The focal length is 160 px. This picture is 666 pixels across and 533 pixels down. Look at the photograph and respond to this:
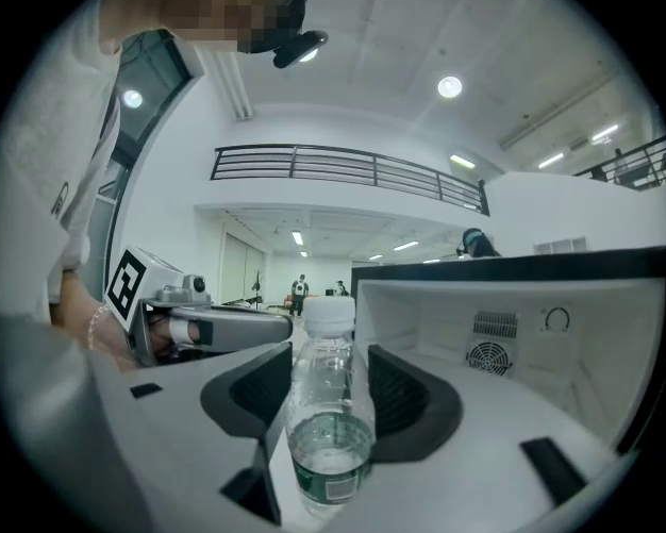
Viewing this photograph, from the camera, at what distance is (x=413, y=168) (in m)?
2.98

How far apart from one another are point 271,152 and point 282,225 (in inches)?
72.32

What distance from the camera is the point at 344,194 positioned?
2494mm

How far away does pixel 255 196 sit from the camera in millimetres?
2315

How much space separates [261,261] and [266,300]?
1690 millimetres

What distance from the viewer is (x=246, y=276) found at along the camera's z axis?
499.0cm

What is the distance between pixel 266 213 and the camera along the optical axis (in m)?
3.30

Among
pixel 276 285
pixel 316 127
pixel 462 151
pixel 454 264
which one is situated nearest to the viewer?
pixel 454 264

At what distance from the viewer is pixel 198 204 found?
7.137 ft

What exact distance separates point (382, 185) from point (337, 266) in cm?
445.0

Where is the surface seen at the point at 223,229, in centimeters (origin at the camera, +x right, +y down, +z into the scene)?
(-257.7, -87.6, 327.6)

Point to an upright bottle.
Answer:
[330,419]

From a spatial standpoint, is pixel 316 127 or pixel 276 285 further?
pixel 276 285

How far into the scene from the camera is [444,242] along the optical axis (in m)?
4.51

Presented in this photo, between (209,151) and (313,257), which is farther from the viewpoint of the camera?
(313,257)

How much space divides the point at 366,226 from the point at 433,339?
365.0 cm

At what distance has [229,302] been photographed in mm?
3899

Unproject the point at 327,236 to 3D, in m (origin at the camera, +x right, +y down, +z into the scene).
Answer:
(-0.172, -0.883, 4.648)
